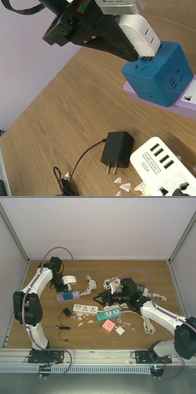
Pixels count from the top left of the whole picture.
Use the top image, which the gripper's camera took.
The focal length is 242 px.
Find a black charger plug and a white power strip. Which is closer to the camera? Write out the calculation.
Black charger plug: pixel (117, 150), depth ~ 34.4 cm
White power strip: pixel (166, 169), depth ~ 27.9 cm
Depths: 27.9 < 34.4
Closer to the camera: white power strip
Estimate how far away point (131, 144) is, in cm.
36.0
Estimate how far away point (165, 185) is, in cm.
27.1
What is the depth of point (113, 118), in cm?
42.1
